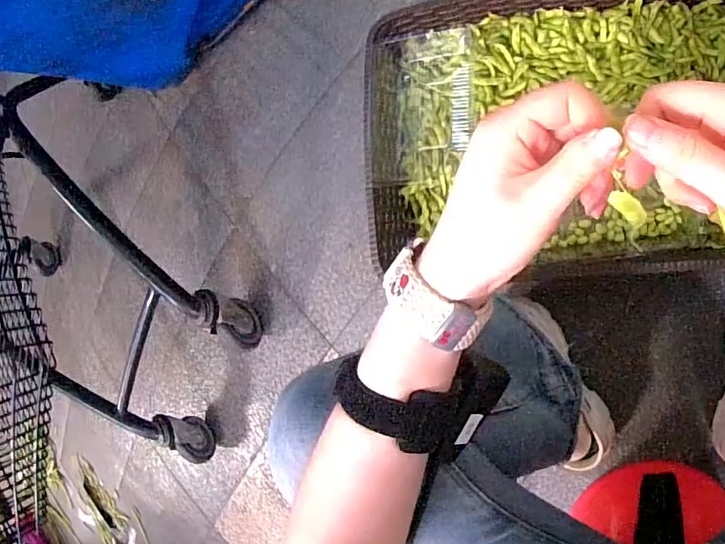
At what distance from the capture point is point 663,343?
0.611 metres

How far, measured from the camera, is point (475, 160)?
0.216 metres

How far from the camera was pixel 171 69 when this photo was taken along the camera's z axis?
113.8cm

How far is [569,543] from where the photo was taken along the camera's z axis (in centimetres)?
37.8

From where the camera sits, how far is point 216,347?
1.046 metres

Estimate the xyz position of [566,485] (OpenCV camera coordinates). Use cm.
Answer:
(29.3, 32.9, 69.2)

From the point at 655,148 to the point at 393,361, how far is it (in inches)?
6.16

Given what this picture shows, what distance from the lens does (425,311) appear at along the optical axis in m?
0.240

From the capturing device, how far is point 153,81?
3.886ft

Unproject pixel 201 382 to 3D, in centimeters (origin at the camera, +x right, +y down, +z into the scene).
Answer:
(-37.3, 22.6, 109.7)

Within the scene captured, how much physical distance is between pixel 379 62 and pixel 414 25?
7.6cm

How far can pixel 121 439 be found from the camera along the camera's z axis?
4.317ft

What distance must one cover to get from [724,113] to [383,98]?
0.621 metres

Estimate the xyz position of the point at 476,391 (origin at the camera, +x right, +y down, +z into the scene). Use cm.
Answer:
(6.8, 7.3, 30.3)

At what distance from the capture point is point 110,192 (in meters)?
1.282

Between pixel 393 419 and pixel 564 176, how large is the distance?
150mm
